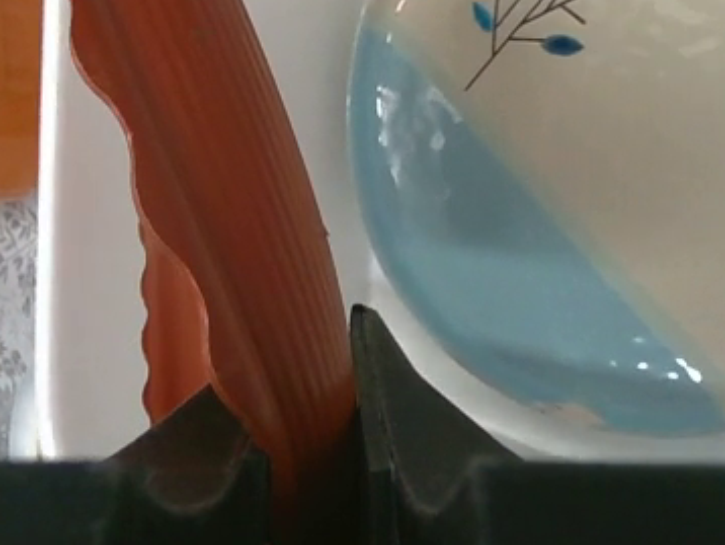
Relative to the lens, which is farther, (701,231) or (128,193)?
(128,193)

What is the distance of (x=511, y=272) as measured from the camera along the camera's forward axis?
0.921 feet

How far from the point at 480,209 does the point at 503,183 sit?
0.042ft

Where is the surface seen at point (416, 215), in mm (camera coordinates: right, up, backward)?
(20, 22, -302)

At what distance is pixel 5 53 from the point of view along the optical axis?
50.9cm

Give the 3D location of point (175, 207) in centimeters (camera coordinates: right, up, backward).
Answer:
(-2.0, 0.7, -8.4)

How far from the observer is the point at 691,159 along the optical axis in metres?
0.241

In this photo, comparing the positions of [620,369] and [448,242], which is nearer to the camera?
[620,369]

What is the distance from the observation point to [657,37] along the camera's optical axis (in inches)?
9.56

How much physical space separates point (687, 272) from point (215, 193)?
0.194 m

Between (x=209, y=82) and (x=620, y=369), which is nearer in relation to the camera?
(x=209, y=82)

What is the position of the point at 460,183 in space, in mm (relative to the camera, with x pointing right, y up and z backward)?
(35, 33, -290)

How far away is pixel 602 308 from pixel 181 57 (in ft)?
0.657

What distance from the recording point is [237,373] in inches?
3.52

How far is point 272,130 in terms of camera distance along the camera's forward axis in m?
0.100

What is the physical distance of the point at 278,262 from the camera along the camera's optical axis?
3.76 inches

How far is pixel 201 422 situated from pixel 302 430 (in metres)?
0.013

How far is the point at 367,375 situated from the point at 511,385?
18.4cm

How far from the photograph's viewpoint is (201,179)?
0.088 m

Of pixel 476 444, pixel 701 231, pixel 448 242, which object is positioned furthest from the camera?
pixel 448 242

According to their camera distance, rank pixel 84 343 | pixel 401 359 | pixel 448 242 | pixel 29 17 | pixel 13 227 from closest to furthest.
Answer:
pixel 401 359 → pixel 84 343 → pixel 448 242 → pixel 29 17 → pixel 13 227

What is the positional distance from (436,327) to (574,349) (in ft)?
0.171

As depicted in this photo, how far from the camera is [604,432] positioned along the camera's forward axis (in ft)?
0.936
